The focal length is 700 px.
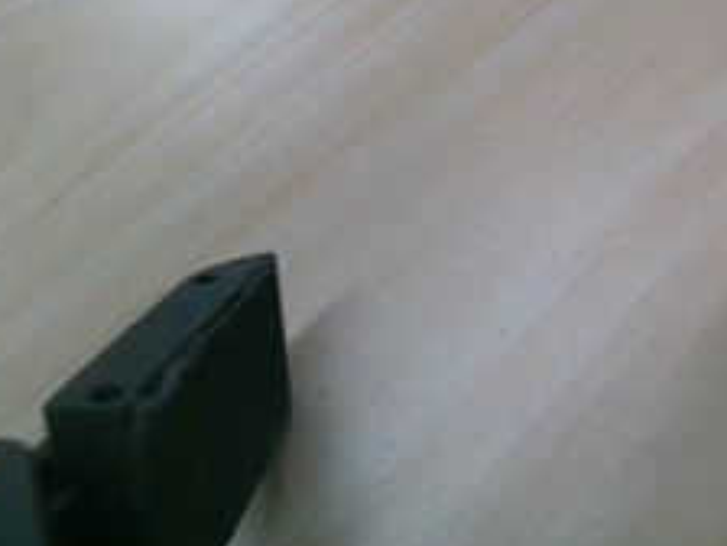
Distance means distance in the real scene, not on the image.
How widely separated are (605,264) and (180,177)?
7.6 cm

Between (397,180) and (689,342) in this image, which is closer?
(689,342)

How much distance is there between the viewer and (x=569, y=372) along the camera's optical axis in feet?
0.341

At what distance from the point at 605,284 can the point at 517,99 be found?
4.1 centimetres

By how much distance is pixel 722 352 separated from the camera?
101 millimetres

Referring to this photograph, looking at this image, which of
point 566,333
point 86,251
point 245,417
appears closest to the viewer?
point 245,417

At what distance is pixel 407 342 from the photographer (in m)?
0.110

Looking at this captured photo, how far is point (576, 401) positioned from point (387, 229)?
0.138 feet

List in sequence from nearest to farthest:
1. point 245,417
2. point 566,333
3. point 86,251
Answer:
point 245,417 < point 566,333 < point 86,251

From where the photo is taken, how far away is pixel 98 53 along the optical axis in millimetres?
148

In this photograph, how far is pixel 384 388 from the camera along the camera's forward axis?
108 mm

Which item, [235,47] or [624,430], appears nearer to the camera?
[624,430]

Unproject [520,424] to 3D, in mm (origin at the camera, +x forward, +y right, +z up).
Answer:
(102, 23, -22)

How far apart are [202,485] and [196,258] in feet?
0.182

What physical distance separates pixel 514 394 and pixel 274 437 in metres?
0.035

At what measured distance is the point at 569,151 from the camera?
0.121 metres

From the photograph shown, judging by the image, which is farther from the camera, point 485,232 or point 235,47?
point 235,47

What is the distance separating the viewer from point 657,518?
0.093 metres

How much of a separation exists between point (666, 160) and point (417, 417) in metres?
0.063

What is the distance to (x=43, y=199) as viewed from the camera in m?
0.133

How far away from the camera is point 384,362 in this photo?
0.360 ft

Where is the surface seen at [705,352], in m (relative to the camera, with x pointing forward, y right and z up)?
(0.102, 0.053, -0.012)

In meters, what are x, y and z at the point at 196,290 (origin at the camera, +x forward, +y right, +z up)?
(0.085, -0.019, -0.002)
